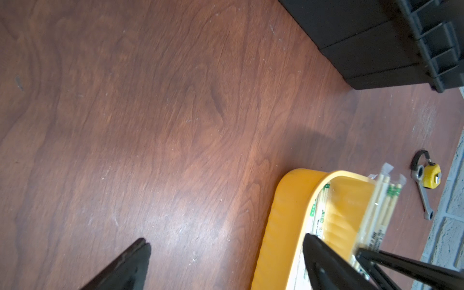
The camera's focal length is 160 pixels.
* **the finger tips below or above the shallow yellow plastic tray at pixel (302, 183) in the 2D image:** below
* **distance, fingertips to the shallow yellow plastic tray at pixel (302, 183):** 14.1 cm
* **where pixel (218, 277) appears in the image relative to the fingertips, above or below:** below
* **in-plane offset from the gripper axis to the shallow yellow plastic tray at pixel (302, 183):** 9.1 cm right, 4.1 cm down
